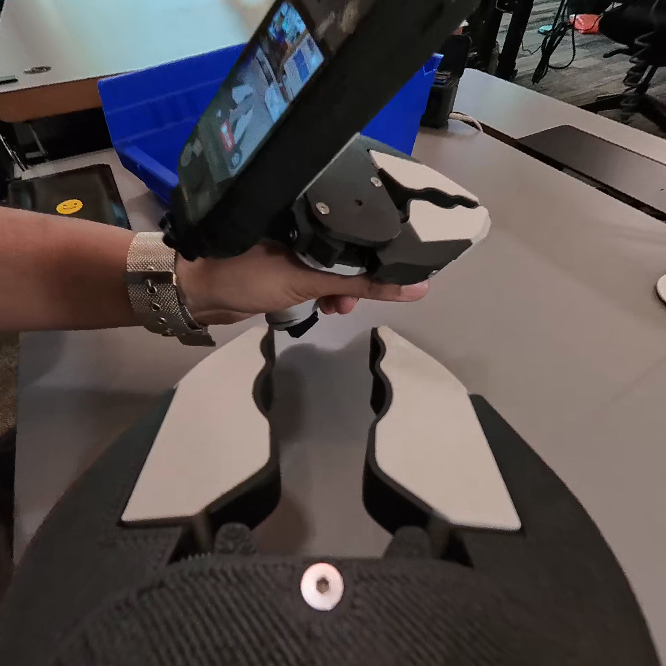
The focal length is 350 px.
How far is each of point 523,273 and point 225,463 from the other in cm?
31.8

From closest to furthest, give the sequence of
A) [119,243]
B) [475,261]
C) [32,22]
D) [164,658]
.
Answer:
[164,658], [119,243], [475,261], [32,22]

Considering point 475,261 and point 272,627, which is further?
point 475,261

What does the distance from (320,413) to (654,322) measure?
0.882ft

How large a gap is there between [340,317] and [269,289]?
0.119m

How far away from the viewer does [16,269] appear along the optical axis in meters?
0.196

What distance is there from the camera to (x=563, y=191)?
1.306 ft

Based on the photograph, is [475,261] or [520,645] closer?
[520,645]

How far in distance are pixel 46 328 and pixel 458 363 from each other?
0.280 metres

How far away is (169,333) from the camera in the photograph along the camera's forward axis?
0.220 meters

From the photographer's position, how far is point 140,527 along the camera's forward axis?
0.195 feet

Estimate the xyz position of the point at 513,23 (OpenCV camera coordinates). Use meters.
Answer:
(0.940, -1.604, 1.896)

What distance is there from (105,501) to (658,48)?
6.732 feet

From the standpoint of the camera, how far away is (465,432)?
82 mm

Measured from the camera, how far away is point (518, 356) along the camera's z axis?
25.6 centimetres

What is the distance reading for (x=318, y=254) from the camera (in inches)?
5.54

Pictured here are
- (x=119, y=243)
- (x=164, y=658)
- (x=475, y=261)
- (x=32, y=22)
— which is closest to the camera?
(x=164, y=658)

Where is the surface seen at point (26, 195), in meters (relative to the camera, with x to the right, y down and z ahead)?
(-0.349, -0.157, 0.393)

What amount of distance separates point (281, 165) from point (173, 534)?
0.337 ft

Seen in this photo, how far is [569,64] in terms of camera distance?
285.5cm

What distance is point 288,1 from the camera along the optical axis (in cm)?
10.2

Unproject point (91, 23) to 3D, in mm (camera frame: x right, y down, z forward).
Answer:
(-449, -574, 659)

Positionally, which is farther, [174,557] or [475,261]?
[475,261]
